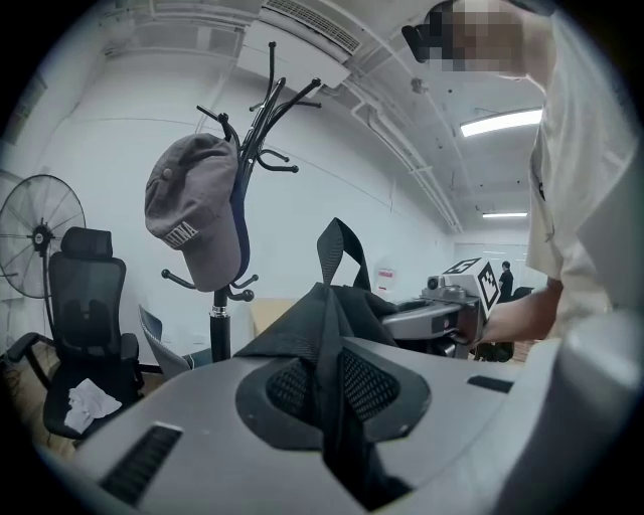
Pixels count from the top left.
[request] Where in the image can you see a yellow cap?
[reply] This photo doesn't show any yellow cap.
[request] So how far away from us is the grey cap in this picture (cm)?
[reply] 17 centimetres
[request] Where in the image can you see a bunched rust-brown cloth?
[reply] I don't see any bunched rust-brown cloth in this image.
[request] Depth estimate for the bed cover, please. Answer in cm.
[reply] I don't see any bed cover in this image.
